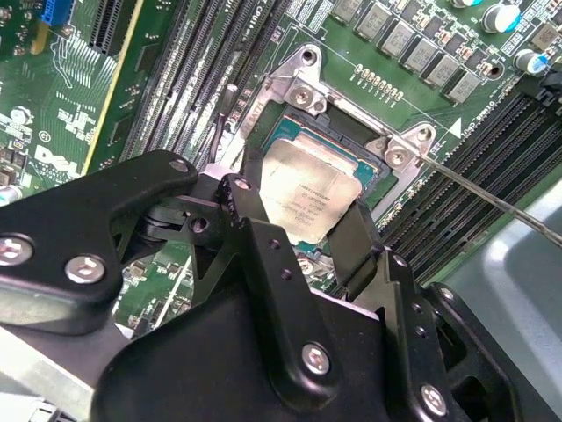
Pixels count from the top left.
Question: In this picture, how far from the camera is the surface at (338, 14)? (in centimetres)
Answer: About 12 cm.

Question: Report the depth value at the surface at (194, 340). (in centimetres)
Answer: About 6 cm.

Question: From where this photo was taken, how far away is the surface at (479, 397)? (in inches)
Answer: About 4 in.

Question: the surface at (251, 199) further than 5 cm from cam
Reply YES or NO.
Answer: YES.

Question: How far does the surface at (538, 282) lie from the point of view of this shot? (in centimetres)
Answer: About 14 cm.

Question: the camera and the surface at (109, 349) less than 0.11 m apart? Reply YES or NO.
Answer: YES.

